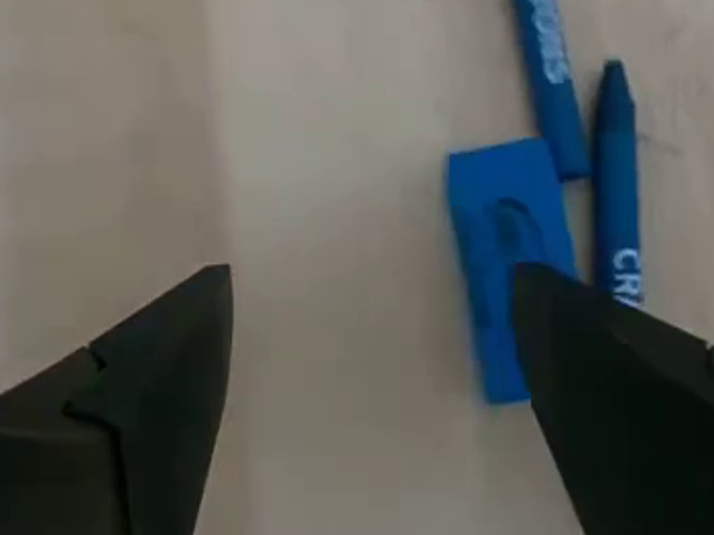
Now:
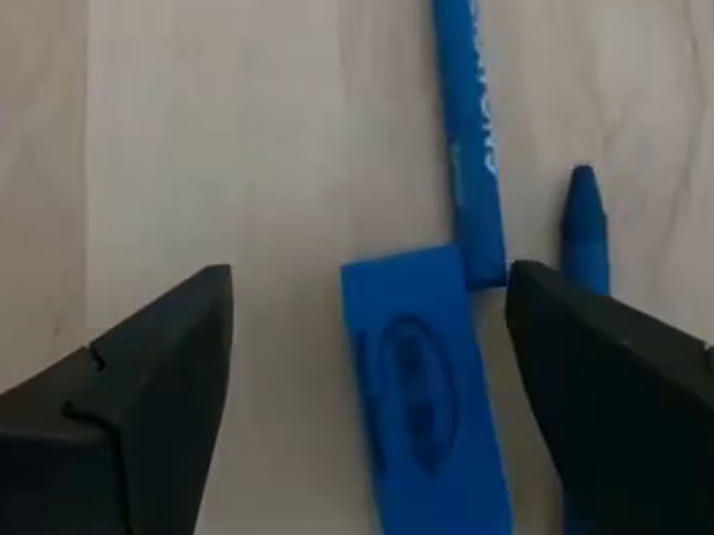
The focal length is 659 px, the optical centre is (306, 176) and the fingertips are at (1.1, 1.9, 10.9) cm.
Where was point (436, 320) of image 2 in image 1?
[529, 202]
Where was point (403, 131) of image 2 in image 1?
[485, 41]
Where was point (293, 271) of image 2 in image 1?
[399, 168]
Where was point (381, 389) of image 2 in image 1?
[482, 257]
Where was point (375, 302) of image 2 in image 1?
[475, 185]
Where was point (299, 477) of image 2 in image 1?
[411, 340]
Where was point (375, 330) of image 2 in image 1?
[475, 208]
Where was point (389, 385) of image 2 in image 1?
[489, 253]
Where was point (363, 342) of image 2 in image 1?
[464, 219]
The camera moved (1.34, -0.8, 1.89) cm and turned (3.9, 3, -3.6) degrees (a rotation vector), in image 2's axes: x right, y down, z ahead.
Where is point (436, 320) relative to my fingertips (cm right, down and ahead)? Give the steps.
In image 1: (529, 202)
Lens distortion: small
Without the rotation = (529, 202) rotated by (-3.9, -3, 3.6) degrees = (489, 259)
Parallax in y = 259 - 320 = -61 px
Pixels from centre = 259 - 176 = 83 px
Depth = (focal length * move down - pixels from centre * move ahead) / parallax = (659 * (-0.8) - 83 * 1.89) / (-61) = (-527.2 - 156.87) / (-61) = -684.07 / (-61) = 11.2 cm
Right of the camera = (x - centre x) * depth / focal length = (436 - 306) * 11.2 / 659 = 2.2 cm
Down from the camera = (y - centre y) * depth / focal length = (320 - 176) * 11.2 / 659 = 2.4 cm
Offset = (right, down, depth) - fingertips = (2.2, 2.4, 11.2) - (1.1, 1.9, 10.9) = (1.1, 0.5, 0.3) cm
Between the fingers? yes
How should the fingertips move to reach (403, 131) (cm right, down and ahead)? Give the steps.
In image 1: (485, 41)
Lens distortion: small
Without the rotation = (485, 41) rotated by (-3.9, -3, 3.6) degrees = (453, 99)
Parallax in x = 453 - 403 = 50 px
Pixels from centre = 453 - 306 = 147 px
Depth = (focal length * move right - pixels from centre * move ahead) / parallax = (659 * 1.34 - 147 * 1.89) / 50 = (883.06 - 277.83) / 50 = 605.23 / 50 = 12.1 cm
Right of the camera = (x - centre x) * depth / focal length = (403 - 306) * 12.1 / 659 = 1.8 cm
Down from the camera = (y - centre y) * depth / focal length = (131 - 176) * 12.1 / 659 = -0.8 cm
Offset = (right, down, depth) - fingertips = (1.8, -0.8, 12.1) - (1.1, 1.9, 10.9) = (0.7, -2.7, 1.2) cm
Between the fingers? no
